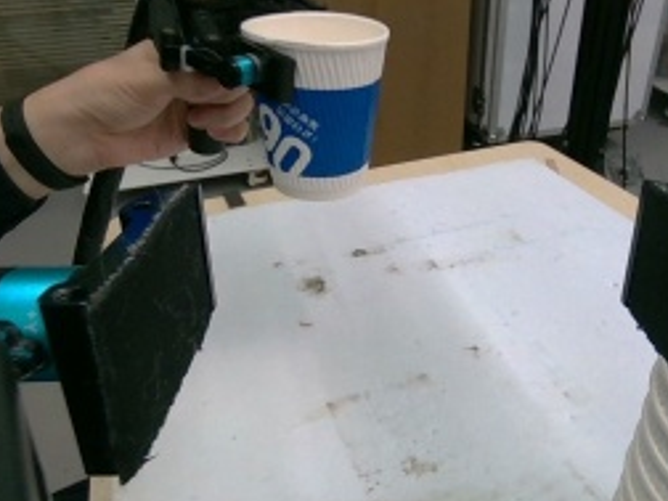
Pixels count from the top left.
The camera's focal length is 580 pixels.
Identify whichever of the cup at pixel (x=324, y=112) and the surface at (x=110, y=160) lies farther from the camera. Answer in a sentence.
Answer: Between the surface at (x=110, y=160) and the cup at pixel (x=324, y=112), the one that lies farther from the camera is the surface at (x=110, y=160).
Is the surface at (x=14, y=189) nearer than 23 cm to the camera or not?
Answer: No.
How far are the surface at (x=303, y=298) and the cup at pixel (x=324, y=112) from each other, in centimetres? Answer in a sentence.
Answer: The straight-line distance between the surface at (x=303, y=298) and the cup at pixel (x=324, y=112) is 22.8 cm.
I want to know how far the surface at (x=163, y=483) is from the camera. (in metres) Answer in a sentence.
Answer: Measured from the camera, the surface at (x=163, y=483) is 0.351 m away.
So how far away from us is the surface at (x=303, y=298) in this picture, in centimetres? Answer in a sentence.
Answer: In this image, the depth of the surface at (x=303, y=298) is roughly 50.4 cm.
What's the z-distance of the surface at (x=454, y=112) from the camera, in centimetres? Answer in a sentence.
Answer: The depth of the surface at (x=454, y=112) is 216.4 cm.
